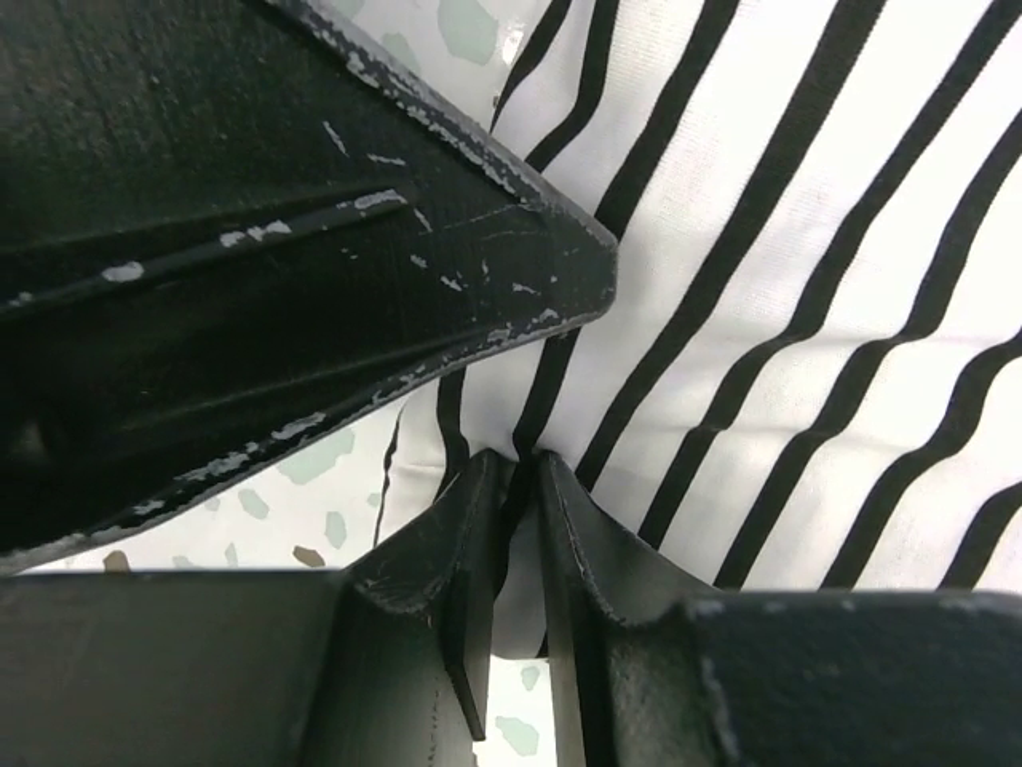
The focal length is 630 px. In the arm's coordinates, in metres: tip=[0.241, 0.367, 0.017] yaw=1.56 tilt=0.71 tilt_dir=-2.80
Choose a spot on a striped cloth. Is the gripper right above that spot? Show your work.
Striped cloth: at (789, 406)
Going straight down, the gripper lands at: (517, 468)
Gap right in the picture ≈ 0.059 m
Gap up in the picture ≈ 0.019 m
Picture right, in the arm's axes = (cos(yaw), sin(yaw)) = (cos(1.56), sin(1.56)) = (0.011, 1.000)
Picture up, in the arm's axes = (-sin(yaw), cos(yaw)) = (-1.000, 0.011)
Move = gap right * picture right + gap up * picture up = 0.059 * (0.011, 1.000) + 0.019 * (-1.000, 0.011) = (-0.018, 0.059) m
Target = tip + move = (0.241, 0.367) + (-0.018, 0.059) = (0.223, 0.426) m
Length of the move = sqrt((-0.018)^2 + 0.059^2) = 0.062 m
Lined up (within 0.02 m)? 0.062 >= 0.02, so no
